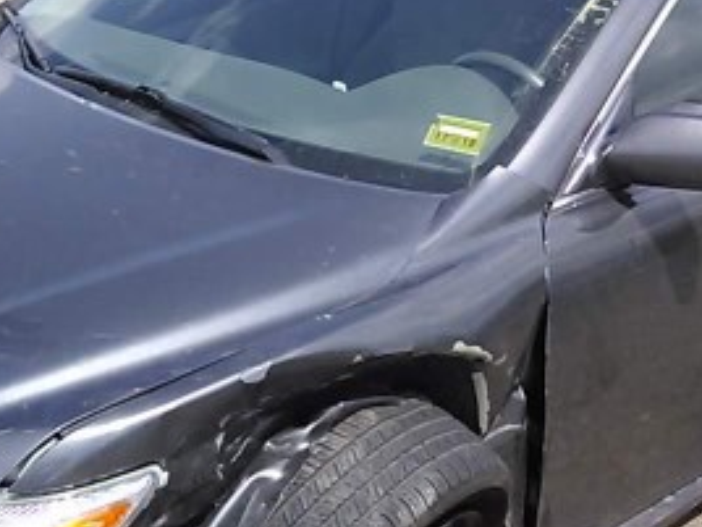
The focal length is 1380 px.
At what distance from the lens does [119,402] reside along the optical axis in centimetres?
214

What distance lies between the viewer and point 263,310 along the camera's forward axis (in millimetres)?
2352

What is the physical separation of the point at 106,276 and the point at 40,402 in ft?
1.09

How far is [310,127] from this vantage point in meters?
2.90

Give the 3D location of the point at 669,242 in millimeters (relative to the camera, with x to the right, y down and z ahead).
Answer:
(669, -43, 2949)

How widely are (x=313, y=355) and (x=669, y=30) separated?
1196mm

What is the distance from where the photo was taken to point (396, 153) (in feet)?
9.24

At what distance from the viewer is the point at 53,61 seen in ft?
10.8

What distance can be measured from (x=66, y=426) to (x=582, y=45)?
1420 mm

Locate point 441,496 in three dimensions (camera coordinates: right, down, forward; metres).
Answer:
(0.16, 0.42, 2.46)

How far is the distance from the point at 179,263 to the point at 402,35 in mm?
944

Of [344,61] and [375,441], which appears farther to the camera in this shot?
[344,61]

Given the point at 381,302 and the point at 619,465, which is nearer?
the point at 381,302

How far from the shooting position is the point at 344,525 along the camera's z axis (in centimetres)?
235

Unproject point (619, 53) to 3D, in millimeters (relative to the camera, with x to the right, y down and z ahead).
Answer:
(556, -434, 2913)

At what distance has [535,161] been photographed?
2.76 m

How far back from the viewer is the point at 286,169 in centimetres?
275

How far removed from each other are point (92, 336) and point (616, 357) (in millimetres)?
1190

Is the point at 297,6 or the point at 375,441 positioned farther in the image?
the point at 297,6

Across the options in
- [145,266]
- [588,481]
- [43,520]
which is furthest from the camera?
[588,481]

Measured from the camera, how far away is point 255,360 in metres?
2.29

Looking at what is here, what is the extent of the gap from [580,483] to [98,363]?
122 cm

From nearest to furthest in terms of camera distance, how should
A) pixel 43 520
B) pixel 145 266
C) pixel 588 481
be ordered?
pixel 43 520, pixel 145 266, pixel 588 481
